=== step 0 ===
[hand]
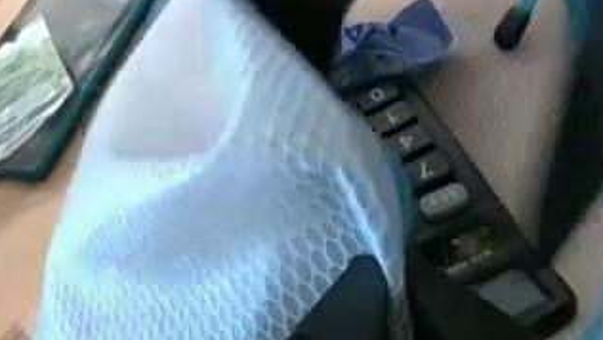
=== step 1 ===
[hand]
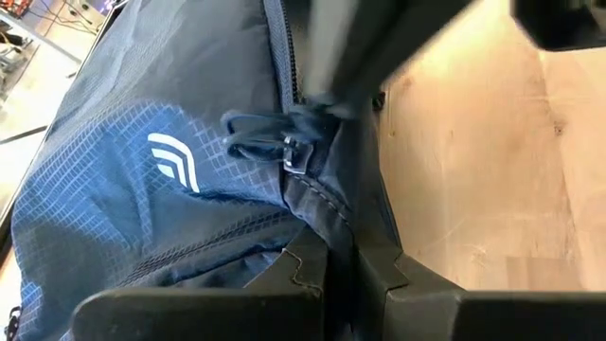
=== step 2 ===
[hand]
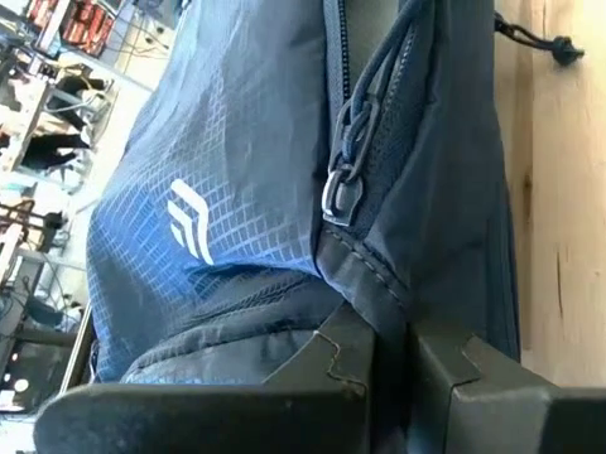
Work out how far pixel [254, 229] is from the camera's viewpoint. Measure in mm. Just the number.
112
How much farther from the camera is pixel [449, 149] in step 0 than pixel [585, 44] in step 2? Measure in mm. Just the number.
58
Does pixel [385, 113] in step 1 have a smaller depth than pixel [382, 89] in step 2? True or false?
false
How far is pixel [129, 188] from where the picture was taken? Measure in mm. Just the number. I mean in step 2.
158
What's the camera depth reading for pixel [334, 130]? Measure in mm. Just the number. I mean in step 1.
94
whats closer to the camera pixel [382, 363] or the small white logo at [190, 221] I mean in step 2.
pixel [382, 363]
